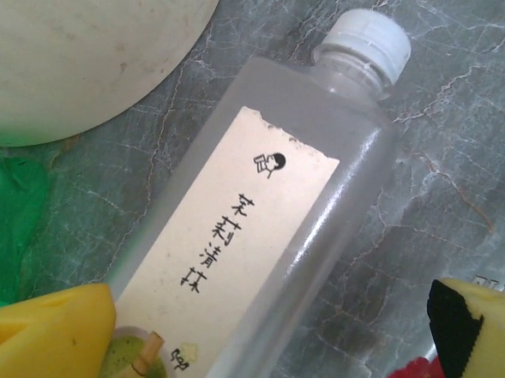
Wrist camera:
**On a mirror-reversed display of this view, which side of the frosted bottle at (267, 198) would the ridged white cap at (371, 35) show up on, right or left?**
left

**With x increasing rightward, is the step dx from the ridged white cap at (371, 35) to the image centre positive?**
no

